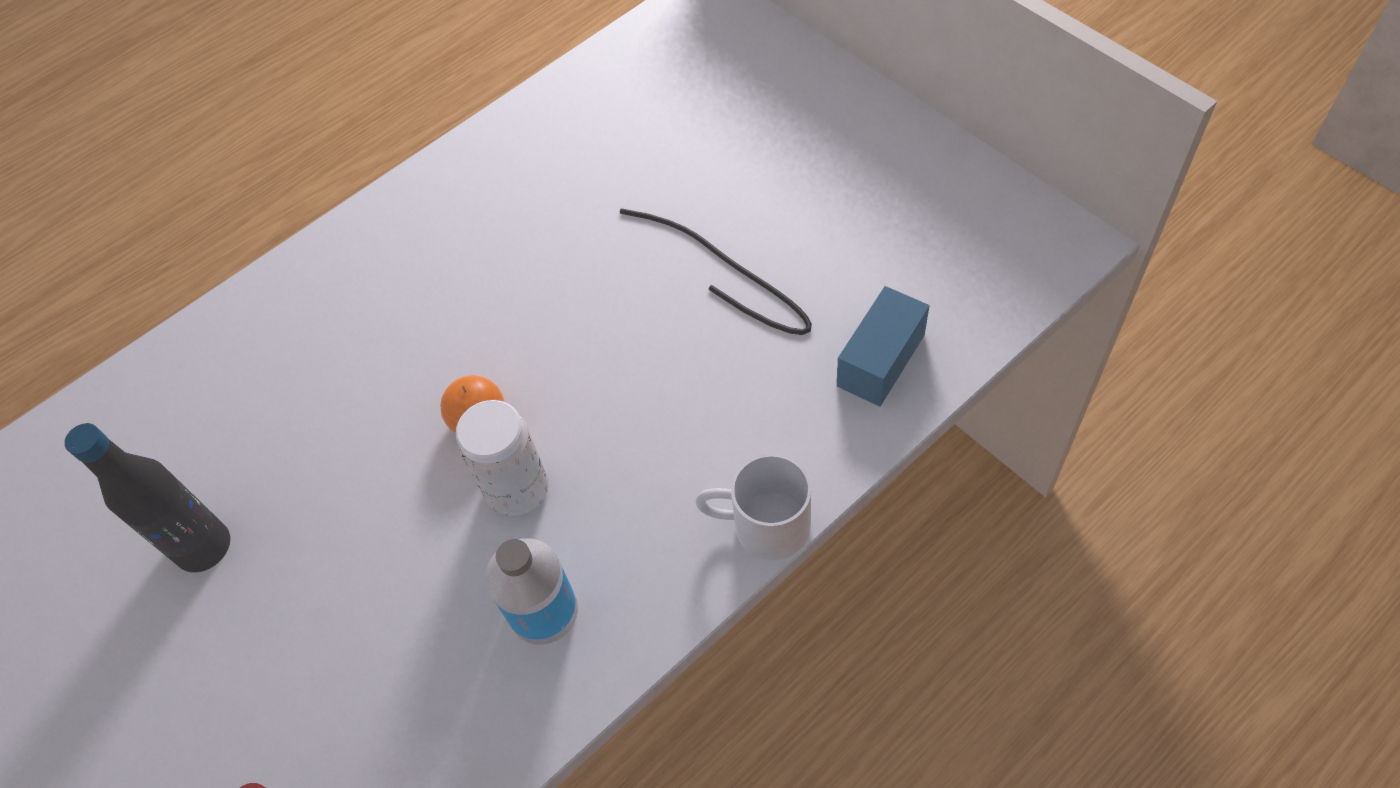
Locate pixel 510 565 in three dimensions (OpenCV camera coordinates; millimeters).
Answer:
(-165, 149, 993)

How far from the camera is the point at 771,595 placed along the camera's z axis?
1775 millimetres

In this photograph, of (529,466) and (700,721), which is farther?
(700,721)

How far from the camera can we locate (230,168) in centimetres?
234.0

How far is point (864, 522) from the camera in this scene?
1.827 metres

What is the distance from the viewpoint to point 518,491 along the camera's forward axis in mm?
1126

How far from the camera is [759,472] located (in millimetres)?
1118

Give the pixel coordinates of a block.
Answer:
(882, 345)

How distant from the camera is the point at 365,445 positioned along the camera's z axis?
4.036 ft

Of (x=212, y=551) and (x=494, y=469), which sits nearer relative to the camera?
(x=494, y=469)

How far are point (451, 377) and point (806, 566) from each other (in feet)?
2.456

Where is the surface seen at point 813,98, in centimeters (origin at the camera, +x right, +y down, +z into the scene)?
(14.4, -37.4, 144.4)

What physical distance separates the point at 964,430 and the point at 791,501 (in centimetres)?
82.0

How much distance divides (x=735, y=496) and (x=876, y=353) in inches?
8.56

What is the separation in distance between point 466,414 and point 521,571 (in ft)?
0.576

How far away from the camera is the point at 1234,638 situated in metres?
1.686

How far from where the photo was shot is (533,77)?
1502 millimetres

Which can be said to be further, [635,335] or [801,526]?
[635,335]
